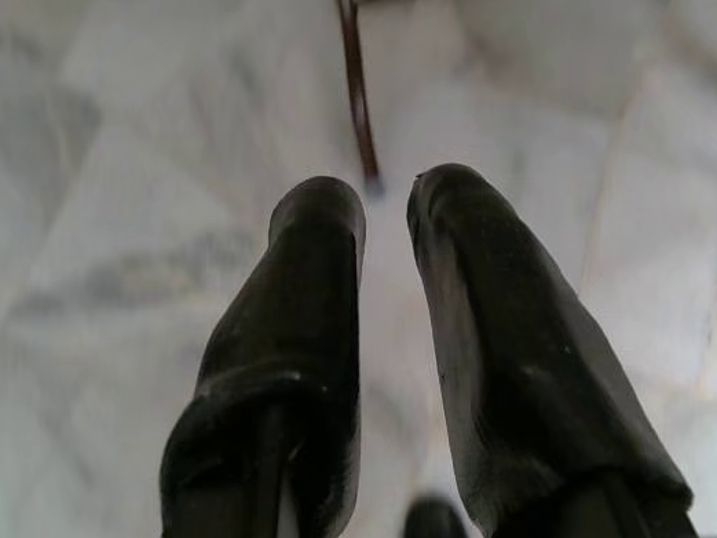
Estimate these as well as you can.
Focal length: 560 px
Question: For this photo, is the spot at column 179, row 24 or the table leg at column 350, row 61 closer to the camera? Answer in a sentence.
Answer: The closer one is the table leg at column 350, row 61.

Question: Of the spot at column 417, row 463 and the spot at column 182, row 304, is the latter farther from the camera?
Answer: yes

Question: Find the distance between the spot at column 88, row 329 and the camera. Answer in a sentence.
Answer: It's roughly 0.81 m from the lens.

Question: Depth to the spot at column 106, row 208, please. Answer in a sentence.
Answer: It's roughly 0.83 m from the lens.

